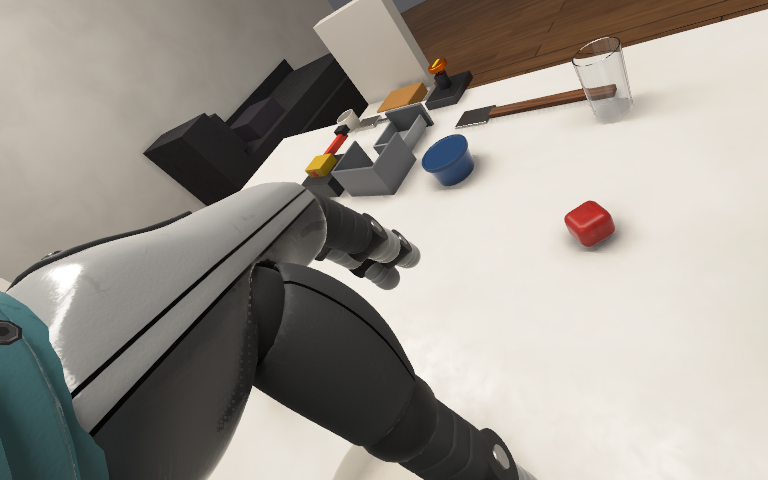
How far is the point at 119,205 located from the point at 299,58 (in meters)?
2.19

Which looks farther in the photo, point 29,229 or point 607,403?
point 29,229

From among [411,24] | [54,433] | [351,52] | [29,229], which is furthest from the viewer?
[411,24]

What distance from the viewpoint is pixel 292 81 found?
11.917 feet

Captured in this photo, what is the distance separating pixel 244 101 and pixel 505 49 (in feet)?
7.57

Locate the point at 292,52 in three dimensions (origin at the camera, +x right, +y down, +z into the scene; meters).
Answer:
(-0.911, -1.868, 4.015)

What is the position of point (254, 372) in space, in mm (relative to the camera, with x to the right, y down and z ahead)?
(-25, 25, 77)

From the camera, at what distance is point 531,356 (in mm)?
513

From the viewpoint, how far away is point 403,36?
182.1 centimetres

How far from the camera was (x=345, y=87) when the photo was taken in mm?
3253

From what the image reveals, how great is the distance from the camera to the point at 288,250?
103 millimetres

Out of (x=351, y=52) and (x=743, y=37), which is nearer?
(x=743, y=37)

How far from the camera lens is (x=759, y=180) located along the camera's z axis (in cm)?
48.7

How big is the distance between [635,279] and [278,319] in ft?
1.75

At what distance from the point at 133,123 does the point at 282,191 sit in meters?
3.68

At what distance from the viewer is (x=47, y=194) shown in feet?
9.22

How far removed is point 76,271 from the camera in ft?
0.20

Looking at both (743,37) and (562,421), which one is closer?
(562,421)

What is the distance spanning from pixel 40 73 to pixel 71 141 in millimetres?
465

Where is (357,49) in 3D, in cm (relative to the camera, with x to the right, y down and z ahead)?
(-13.3, -95.4, 201.8)

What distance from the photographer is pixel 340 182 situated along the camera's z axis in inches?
40.97

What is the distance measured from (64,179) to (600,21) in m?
3.70

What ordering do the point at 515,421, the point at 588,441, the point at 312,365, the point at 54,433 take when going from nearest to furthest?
the point at 54,433 → the point at 312,365 → the point at 588,441 → the point at 515,421
